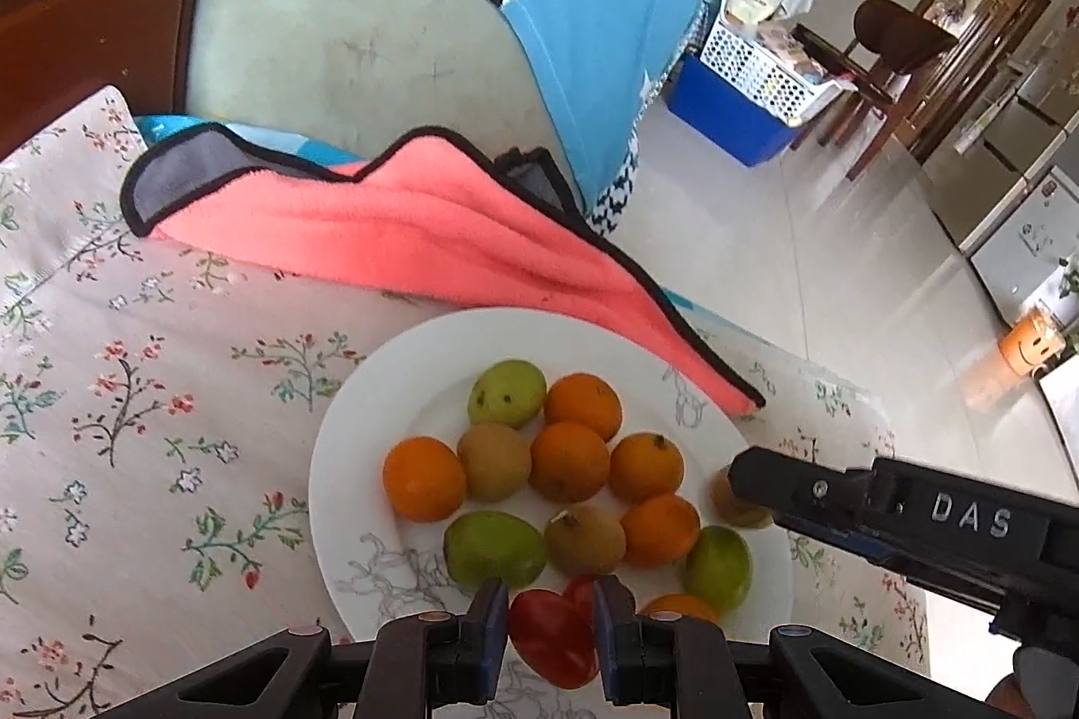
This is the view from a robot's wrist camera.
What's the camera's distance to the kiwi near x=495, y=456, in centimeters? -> ~20.8 cm
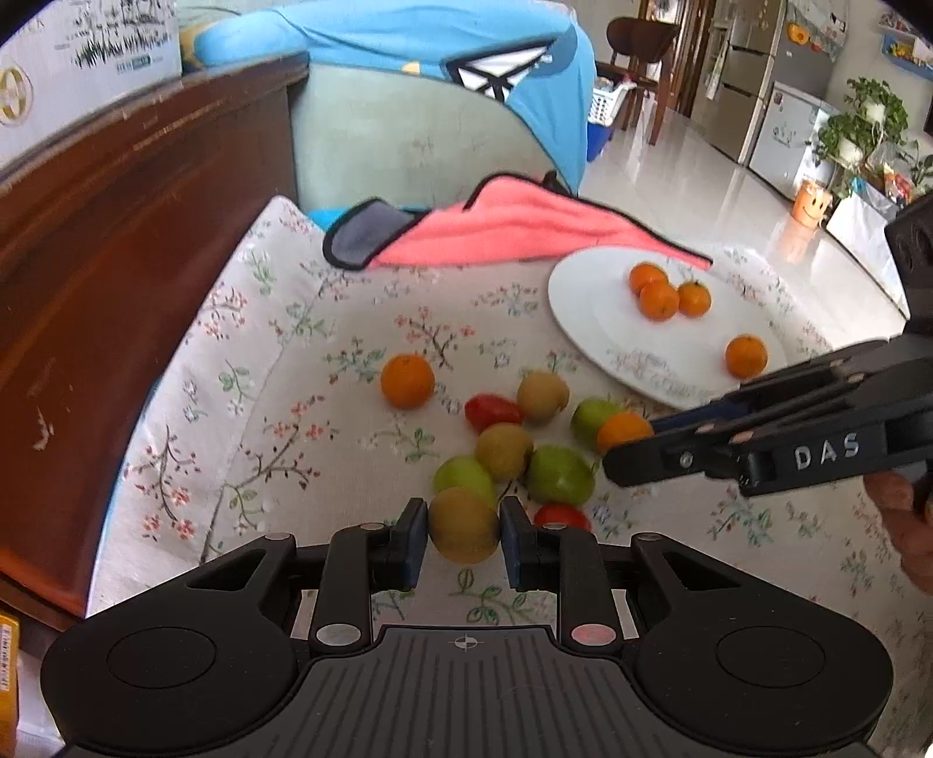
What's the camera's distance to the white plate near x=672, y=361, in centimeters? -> ~28.1 cm
